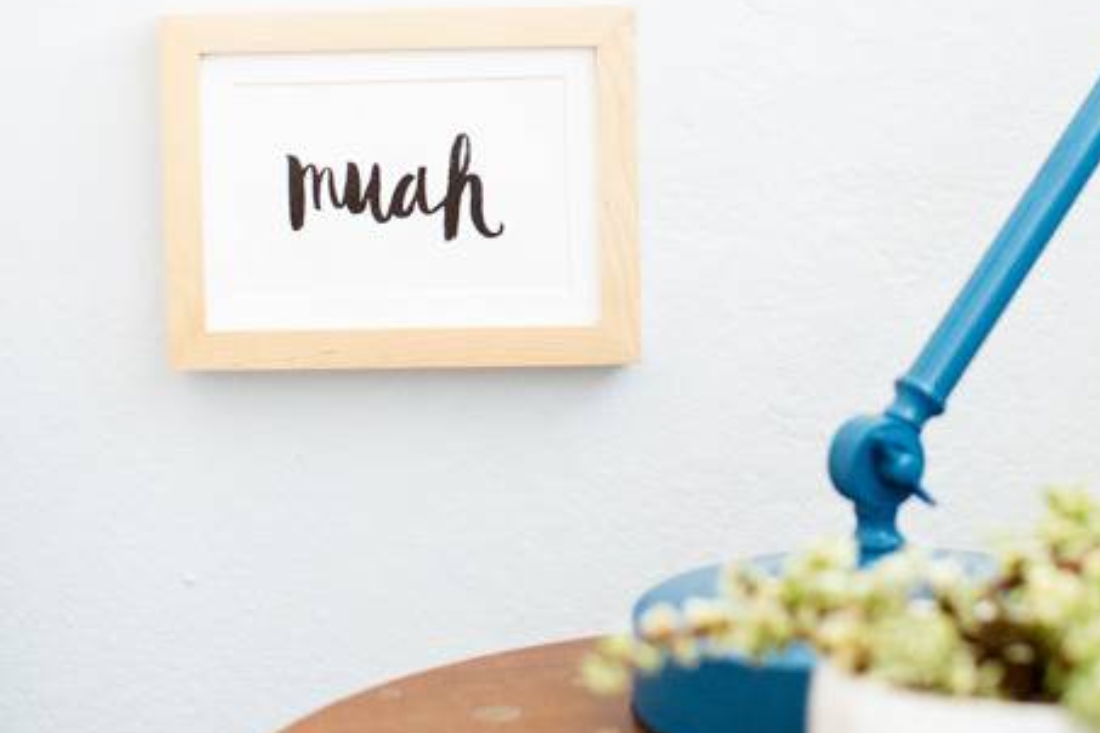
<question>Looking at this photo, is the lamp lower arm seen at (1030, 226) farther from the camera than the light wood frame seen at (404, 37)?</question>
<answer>Nope</answer>
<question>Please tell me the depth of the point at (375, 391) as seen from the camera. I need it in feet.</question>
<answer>5.4</answer>
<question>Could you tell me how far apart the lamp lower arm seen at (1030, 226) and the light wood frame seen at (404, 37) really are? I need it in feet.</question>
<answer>1.2</answer>
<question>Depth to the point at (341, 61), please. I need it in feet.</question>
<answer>5.3</answer>
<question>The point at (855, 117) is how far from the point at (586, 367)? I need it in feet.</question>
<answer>0.5</answer>
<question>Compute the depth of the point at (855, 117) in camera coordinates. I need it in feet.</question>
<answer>5.4</answer>
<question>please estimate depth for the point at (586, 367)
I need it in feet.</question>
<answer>5.4</answer>
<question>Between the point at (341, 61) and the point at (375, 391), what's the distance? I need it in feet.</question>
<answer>0.5</answer>
